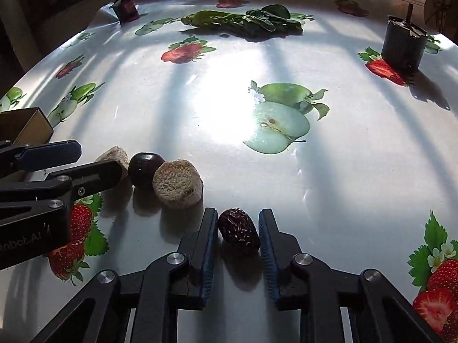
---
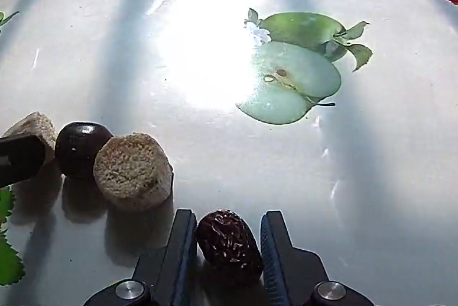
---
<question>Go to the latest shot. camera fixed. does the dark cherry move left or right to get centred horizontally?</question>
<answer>Right</answer>
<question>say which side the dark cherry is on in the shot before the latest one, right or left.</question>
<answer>Left</answer>
